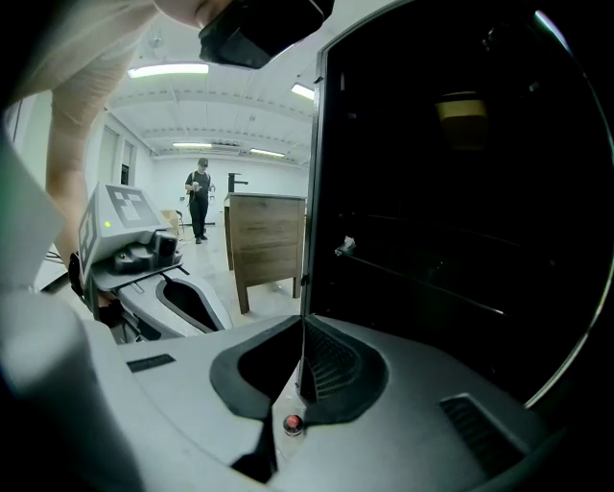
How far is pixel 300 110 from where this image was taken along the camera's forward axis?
2.59m

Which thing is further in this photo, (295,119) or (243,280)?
(295,119)

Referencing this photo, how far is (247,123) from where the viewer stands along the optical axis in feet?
10.09

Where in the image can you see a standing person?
[199,197]

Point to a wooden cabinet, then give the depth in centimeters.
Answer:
(269, 244), 86.2 centimeters

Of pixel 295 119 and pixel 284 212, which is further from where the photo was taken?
pixel 295 119

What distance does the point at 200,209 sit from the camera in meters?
2.45

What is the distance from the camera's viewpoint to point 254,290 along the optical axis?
111.5 cm

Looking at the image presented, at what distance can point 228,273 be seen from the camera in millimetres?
1351

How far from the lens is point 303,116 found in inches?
108.50

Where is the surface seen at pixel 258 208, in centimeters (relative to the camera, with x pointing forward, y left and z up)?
(77.9, 26.8, 19.2)

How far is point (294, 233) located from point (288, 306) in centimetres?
50.9

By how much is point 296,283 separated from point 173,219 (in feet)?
10.87

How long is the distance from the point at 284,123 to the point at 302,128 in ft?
1.64

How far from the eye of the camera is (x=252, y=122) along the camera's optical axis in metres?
3.06

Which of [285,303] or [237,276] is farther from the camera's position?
[285,303]

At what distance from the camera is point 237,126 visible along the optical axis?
317.5cm

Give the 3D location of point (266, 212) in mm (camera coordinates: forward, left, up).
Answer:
(809, 231, 170)

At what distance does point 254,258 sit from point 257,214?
0.25 meters
